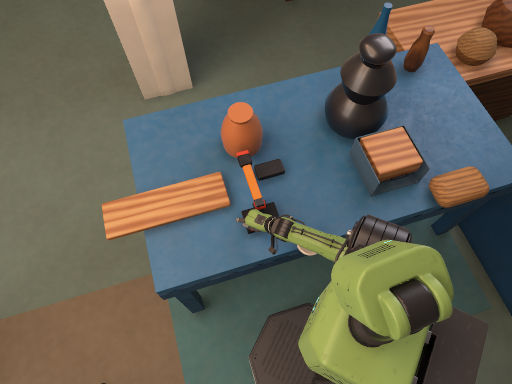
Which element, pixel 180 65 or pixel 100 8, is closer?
pixel 180 65

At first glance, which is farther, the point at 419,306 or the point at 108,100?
the point at 108,100

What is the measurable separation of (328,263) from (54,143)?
1.988m

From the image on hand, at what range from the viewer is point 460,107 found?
68.61 inches

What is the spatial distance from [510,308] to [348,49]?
207.3cm

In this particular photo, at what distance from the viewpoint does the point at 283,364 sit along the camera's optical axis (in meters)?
1.717

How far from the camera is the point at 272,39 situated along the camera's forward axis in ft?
9.788

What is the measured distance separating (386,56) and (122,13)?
5.025 ft

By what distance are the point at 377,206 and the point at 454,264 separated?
0.988m

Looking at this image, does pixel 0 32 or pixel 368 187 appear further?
pixel 0 32

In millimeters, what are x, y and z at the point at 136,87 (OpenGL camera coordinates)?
(-886, 775, -2776)

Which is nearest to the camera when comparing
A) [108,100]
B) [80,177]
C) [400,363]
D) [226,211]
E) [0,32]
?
[400,363]

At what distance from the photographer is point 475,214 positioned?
2108mm

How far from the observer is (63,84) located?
279.3 cm

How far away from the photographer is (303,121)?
171.3 centimetres

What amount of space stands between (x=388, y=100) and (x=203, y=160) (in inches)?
35.89

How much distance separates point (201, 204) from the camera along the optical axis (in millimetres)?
1503

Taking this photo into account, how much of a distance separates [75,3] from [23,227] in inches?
79.87

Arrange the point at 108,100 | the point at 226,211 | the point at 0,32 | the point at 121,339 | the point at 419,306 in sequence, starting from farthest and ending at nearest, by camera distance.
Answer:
the point at 0,32 → the point at 108,100 → the point at 121,339 → the point at 226,211 → the point at 419,306

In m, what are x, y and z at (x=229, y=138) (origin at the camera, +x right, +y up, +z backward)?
(-0.107, 0.217, -1.516)

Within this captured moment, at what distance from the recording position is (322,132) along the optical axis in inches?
66.38

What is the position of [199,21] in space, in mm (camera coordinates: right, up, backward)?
(-465, 1402, -3079)

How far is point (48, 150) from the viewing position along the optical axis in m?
2.539
